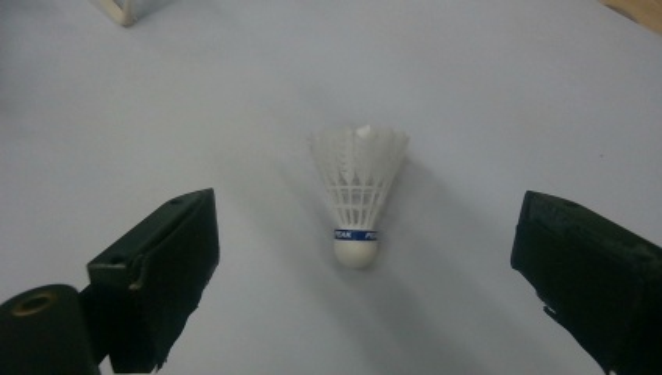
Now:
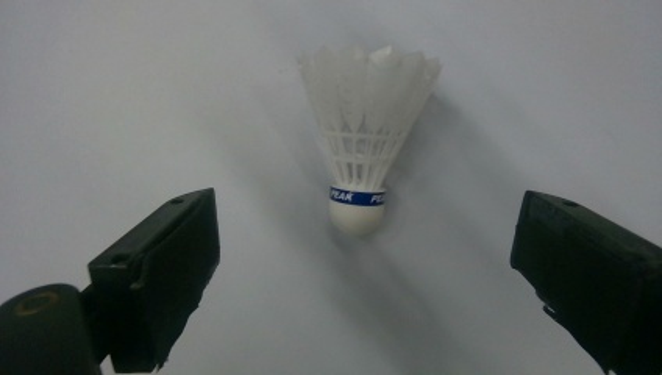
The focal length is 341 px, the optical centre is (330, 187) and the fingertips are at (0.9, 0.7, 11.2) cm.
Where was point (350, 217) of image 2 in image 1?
[350, 251]
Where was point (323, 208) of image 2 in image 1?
[330, 250]
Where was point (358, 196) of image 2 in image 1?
[355, 233]
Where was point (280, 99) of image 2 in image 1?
[293, 169]
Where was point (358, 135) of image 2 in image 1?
[352, 186]
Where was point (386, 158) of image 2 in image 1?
[375, 203]
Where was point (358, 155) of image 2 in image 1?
[353, 202]
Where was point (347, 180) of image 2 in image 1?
[346, 222]
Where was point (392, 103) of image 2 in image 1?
[375, 162]
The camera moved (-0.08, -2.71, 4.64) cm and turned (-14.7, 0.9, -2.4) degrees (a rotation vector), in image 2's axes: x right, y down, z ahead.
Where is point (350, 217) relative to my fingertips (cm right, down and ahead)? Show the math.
Same point in image 1: (350, 251)
Lens distortion: small
Corrected for the turn = (350, 251) rotated by (14.7, -0.9, 2.4) degrees = (344, 163)
Parallax in y = 163 − 217 = -54 px
Pixels from centre = 163 − 187 = -24 px
Depth = (focal length × move down − pixels from centre × move ahead) / parallax = (341 × (-2.71) − (-24) × 4.64) / (-54) = (-924.11 − (-111.36)) / (-54) = -812.75 / (-54) = 15.1 cm
Right of the camera = (x − centre x) × depth / focal length = (350 − 330) × 15.1 / 341 = 0.9 cm
Down from the camera = (y − centre y) × depth / focal length = (217 − 187) × 15.1 / 341 = 1.3 cm
From the fingertips = (right, down, depth) − fingertips = (0.9, 1.3, 15.1) − (0.9, 0.7, 11.2) = (0.0, 0.6, 3.9) cm
Between the fingers? no
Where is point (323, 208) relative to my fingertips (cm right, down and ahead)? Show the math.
Same point in image 1: (330, 250)
Lens distortion: small
Corrected for the turn = (330, 250) rotated by (14.7, -0.9, 2.4) degrees = (324, 162)
Parallax in y = 162 − 208 = -46 px
Pixels from centre = 162 − 187 = -25 px
Depth = (focal length × move down − pixels from centre × move ahead) / parallax = (341 × (-2.71) − (-25) × 4.64) / (-46) = (-924.11 − (-116)) / (-46) = -808.11 / (-46) = 17.6 cm
Right of the camera = (x − centre x) × depth / focal length = (323 − 330) × 17.6 / 341 = -0.4 cm
Down from the camera = (y − centre y) × depth / focal length = (208 − 187) × 17.6 / 341 = 1.1 cm
From the fingertips = (right, down, depth) − fingertips = (-0.4, 1.1, 17.6) − (0.9, 0.7, 11.2) = (-1.3, 0.4, 6.4) cm
Between the fingers? no
